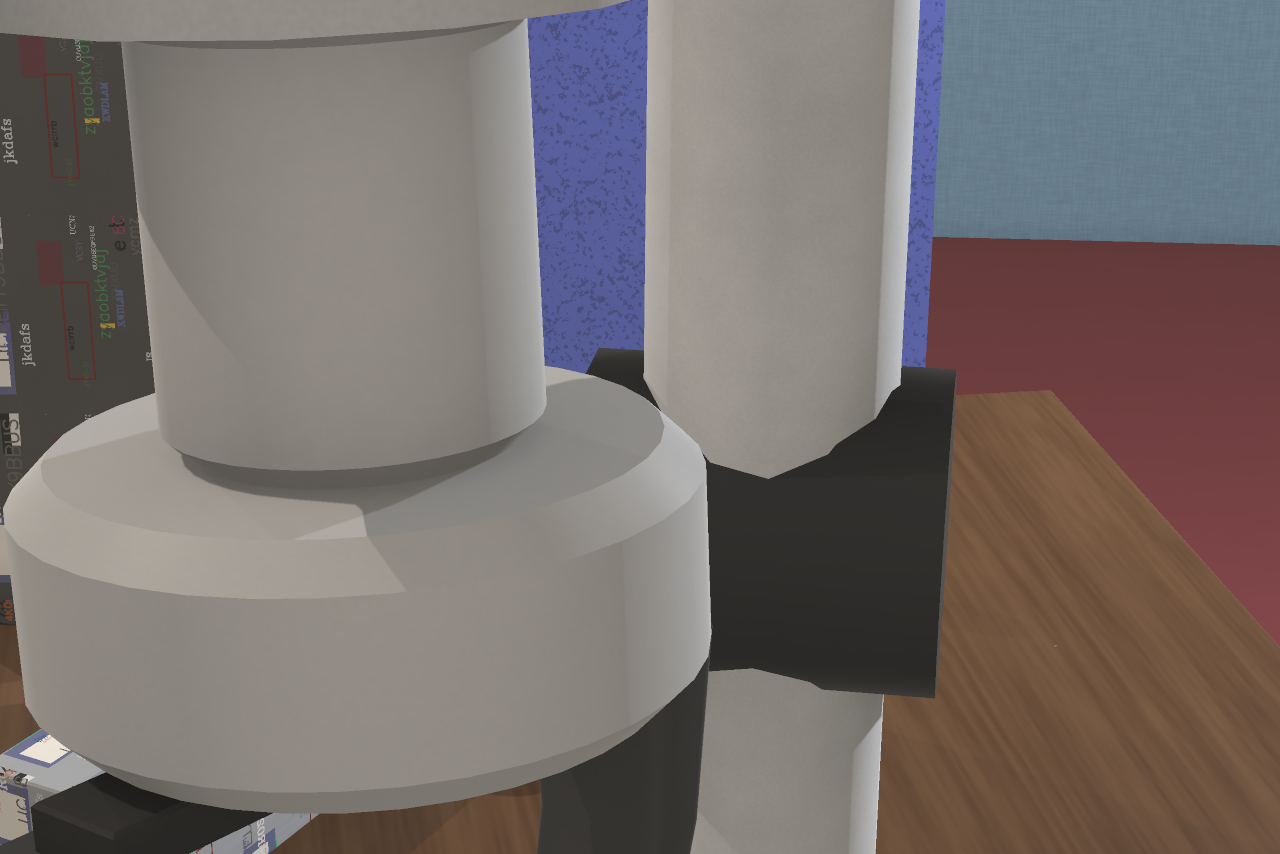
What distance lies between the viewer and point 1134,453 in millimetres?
3148

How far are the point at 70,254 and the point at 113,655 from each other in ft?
2.681

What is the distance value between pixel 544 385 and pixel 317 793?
5.3cm

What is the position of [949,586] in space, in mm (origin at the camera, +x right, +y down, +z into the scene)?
(144, 74, 1148)

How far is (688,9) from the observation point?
65.3cm

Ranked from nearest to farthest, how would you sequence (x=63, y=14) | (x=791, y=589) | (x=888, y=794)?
(x=63, y=14), (x=791, y=589), (x=888, y=794)

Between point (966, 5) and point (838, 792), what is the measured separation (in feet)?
10.622

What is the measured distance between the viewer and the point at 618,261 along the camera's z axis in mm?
1616

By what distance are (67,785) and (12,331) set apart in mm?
295

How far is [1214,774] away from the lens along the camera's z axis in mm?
989

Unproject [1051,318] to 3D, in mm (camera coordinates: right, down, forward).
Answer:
(603, -159, 3627)

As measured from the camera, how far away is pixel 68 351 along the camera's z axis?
105.3 cm

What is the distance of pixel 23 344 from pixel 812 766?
0.471 metres

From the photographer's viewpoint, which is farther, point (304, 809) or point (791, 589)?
point (791, 589)

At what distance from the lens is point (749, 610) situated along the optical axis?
69.3 centimetres

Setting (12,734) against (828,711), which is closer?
(828,711)

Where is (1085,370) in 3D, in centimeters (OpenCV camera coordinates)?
(61.7, -7.8, 342.6)

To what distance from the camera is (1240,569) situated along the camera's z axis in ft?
9.279

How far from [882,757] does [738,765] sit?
28.5 centimetres

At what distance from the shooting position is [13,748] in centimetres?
83.6

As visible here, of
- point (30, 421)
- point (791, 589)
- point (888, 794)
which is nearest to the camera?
point (791, 589)

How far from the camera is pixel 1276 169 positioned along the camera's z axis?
3.919 m

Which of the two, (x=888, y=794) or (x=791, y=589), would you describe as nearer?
(x=791, y=589)
